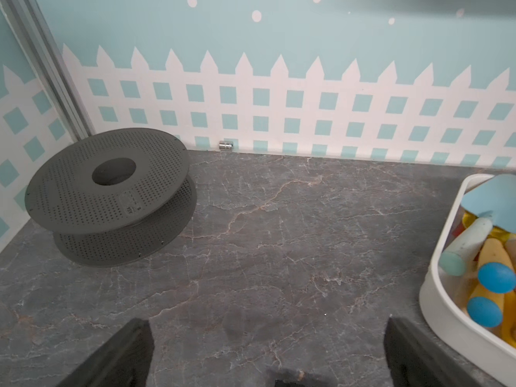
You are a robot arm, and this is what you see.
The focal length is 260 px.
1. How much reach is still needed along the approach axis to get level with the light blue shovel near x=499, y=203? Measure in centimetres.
Approx. 23.0 cm.
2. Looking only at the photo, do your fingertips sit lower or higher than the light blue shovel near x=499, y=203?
In the photo, the fingertips appear lower than the light blue shovel near x=499, y=203.
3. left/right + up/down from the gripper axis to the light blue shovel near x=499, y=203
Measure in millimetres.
It's 307 mm to the right and 82 mm down.
